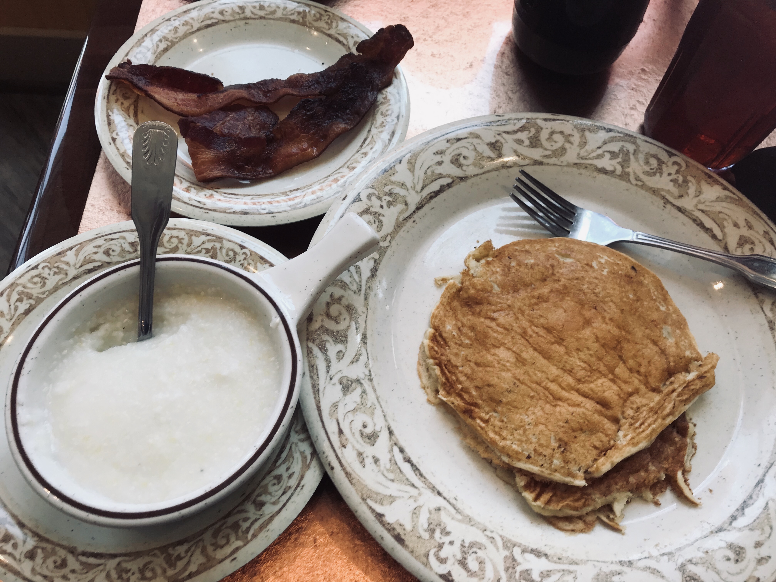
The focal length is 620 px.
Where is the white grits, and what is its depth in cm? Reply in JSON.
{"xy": [160, 397], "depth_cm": 24.0}
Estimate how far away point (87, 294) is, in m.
0.26
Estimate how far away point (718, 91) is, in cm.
33.0
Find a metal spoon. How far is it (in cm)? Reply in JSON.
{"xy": [150, 205], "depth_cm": 28.6}
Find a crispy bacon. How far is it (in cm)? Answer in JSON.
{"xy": [261, 91], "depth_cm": 39.7}
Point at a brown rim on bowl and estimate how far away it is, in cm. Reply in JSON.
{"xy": [200, 497], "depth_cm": 22.0}
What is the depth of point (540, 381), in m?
0.28
